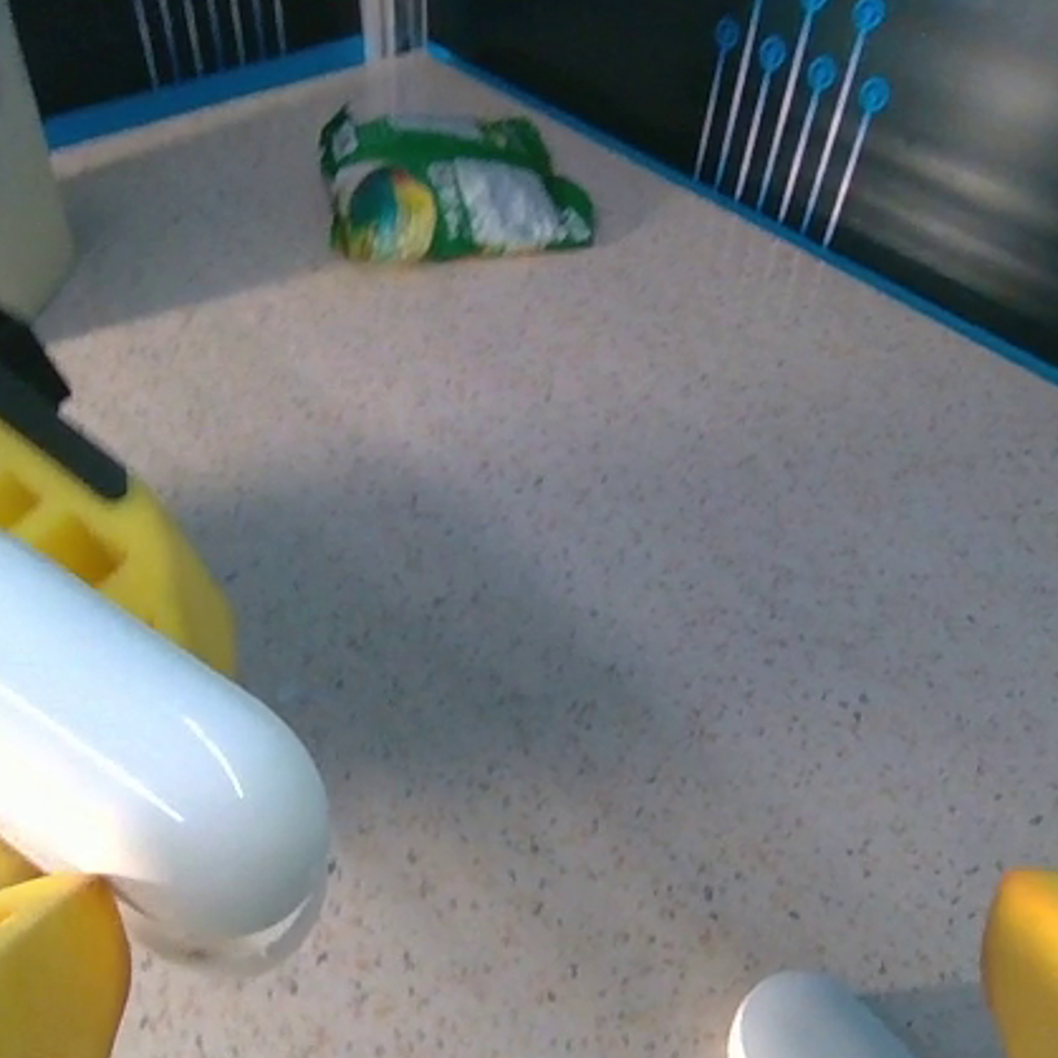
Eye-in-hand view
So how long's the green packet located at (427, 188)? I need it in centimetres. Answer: I make the green packet located at (427, 188) about 15.9 cm.
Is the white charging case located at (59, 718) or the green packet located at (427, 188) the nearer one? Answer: I'd say the white charging case.
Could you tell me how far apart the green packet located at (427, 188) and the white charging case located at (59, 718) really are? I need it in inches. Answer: Close to 20.6 in.
